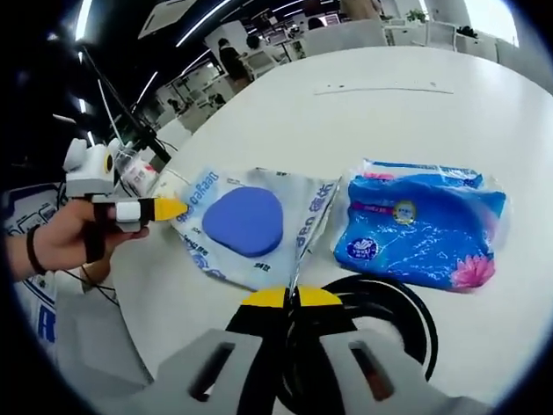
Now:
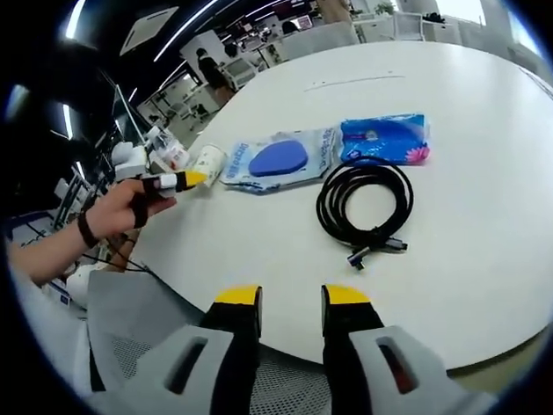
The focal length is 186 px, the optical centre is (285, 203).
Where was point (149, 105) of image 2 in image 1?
[170, 89]
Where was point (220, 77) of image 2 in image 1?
[240, 69]
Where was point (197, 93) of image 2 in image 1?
[216, 83]
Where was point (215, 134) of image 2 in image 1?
[202, 142]
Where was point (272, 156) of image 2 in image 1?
[236, 209]
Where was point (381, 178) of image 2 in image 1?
[394, 319]
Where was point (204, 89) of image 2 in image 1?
[224, 79]
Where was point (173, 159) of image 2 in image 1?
[133, 181]
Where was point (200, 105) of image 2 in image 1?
[219, 95]
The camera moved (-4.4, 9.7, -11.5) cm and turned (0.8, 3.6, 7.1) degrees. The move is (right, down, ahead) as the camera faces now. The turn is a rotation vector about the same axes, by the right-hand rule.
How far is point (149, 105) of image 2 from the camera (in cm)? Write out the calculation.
In image 1: (170, 89)
Lens distortion: too large to triangulate
Estimated depth ~ 367.1 cm
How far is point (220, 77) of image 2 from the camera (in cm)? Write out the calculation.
In image 1: (240, 69)
Lens distortion: too large to triangulate
Estimated depth ~ 276.8 cm
